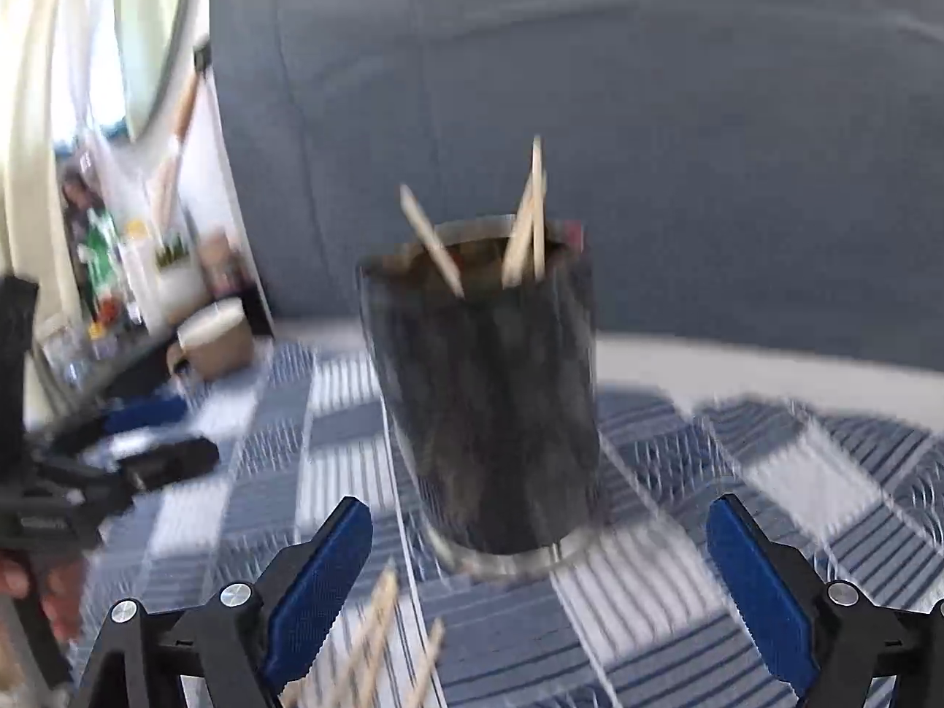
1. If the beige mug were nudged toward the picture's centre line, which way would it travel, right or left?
right
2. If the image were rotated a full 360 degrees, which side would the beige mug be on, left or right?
left
